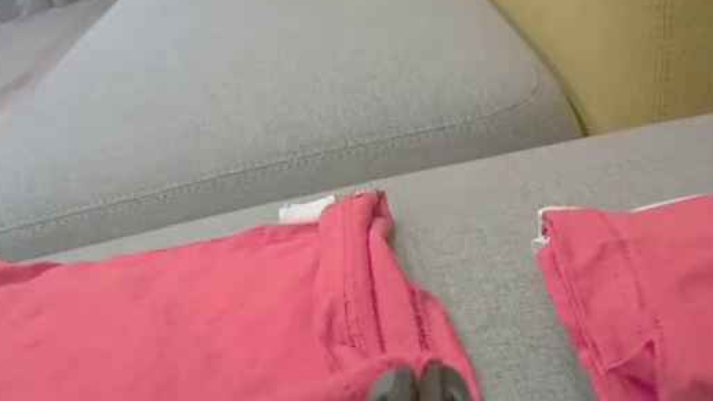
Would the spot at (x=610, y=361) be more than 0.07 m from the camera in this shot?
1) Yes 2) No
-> 1
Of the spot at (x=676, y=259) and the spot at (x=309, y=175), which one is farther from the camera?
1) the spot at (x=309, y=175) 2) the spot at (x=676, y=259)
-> 1
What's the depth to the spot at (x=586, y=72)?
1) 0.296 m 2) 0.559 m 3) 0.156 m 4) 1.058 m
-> 2
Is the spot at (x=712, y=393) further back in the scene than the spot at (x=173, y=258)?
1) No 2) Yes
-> 1
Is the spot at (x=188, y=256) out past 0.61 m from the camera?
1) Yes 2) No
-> 2
